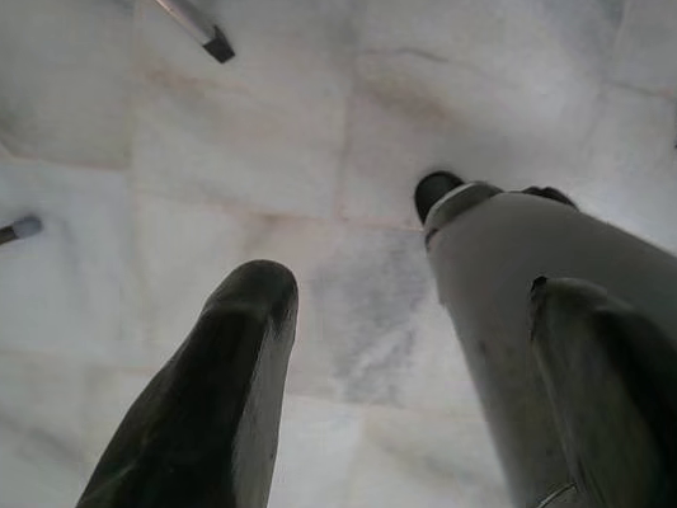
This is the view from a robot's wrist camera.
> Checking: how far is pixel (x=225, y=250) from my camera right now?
I'd say 0.673 metres.
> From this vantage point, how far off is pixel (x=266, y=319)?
It's 0.076 metres away.
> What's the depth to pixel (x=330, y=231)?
It's 0.643 metres away.
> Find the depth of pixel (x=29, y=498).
Roughly 0.895 metres from the viewpoint.
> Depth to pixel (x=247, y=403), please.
Roughly 0.064 metres from the viewpoint.
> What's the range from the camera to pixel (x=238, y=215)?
0.657 metres, roughly.
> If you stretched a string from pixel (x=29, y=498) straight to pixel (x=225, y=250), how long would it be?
~0.597 metres
